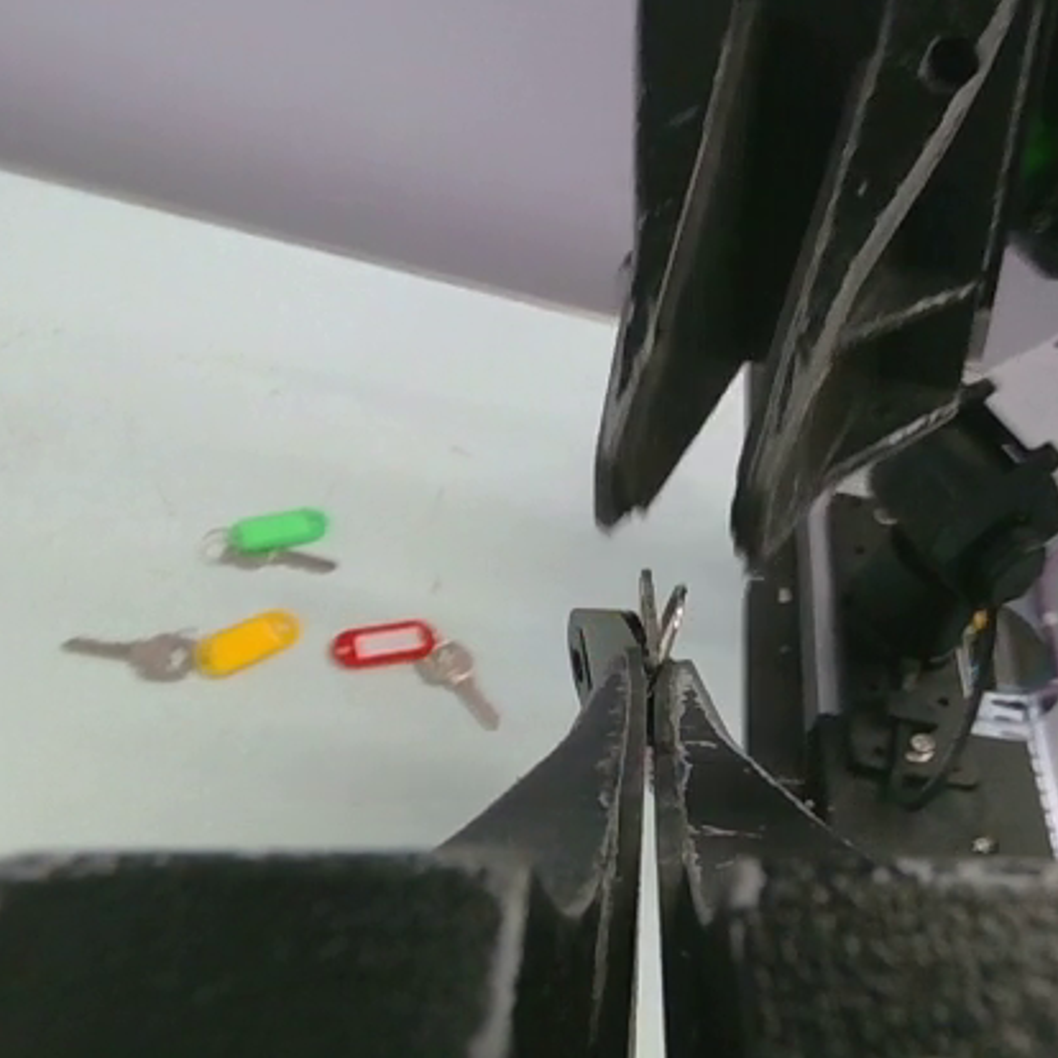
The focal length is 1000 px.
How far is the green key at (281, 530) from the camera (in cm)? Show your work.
Physical size ≈ 4.6 cm
Edge pixels: (229, 540), (324, 523)
Apparent size = √((324 − 229)² + (540 − 523)²) = 97 px
Depth = focal length × physical size / apparent size = 1000 × 4.6 / 97 = 47.4 cm
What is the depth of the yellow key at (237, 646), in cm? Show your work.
Physical size ≈ 4.7 cm
Edge pixels: (195, 665), (296, 621)
Apparent size = √((296 − 195)² + (665 − 621)²) = 110 px
Depth = focal length × physical size / apparent size = 1000 × 4.7 / 110 = 42.7 cm
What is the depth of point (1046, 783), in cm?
51.7
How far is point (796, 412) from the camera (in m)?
0.142
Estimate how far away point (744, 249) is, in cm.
19.2
